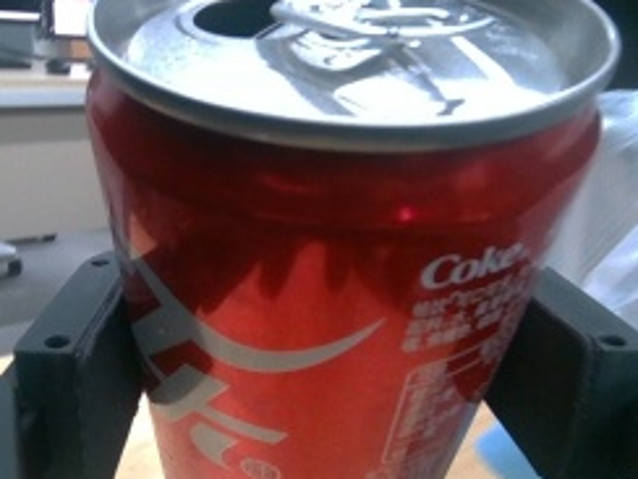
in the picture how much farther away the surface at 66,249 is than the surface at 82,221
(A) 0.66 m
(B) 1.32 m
A
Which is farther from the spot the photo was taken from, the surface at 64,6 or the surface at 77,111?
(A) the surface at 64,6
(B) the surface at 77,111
A
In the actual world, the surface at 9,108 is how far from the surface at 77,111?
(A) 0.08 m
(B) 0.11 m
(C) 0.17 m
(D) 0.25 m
C
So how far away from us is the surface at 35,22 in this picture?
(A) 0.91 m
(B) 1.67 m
B
